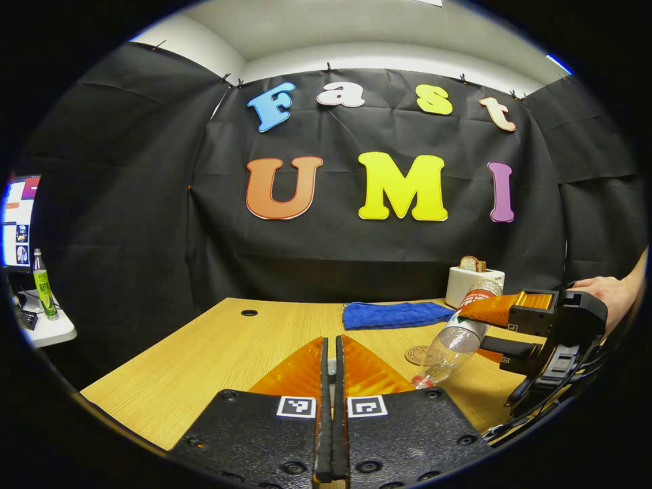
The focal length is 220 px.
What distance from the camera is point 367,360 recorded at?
0.111 m

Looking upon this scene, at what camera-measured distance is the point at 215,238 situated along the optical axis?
2.433 feet

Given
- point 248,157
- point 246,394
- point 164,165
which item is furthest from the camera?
point 248,157

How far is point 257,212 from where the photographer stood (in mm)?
735

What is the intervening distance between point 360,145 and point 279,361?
0.805m

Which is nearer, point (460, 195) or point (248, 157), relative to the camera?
point (460, 195)

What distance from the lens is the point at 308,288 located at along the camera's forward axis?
2.341ft

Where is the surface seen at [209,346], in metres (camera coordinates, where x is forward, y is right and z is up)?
(0.351, -0.245, -0.239)

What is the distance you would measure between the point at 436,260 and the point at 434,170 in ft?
1.250

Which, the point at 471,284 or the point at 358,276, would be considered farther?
the point at 358,276

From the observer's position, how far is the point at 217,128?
76.6cm

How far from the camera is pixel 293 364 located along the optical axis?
109mm

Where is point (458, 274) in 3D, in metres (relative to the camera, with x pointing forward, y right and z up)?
(0.605, 0.437, -0.113)

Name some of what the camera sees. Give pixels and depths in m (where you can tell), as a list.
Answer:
- toaster (474, 284)
- blue cloth (393, 314): 0.547 m
- coaster (418, 354): 0.354 m
- wooden table (200, 360): 0.293 m
- water bottle (455, 339)

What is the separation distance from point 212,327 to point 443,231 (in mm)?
796

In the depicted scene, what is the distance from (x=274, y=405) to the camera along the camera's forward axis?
0.061 metres

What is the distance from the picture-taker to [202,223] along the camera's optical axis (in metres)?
0.742

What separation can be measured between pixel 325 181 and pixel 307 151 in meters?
0.174
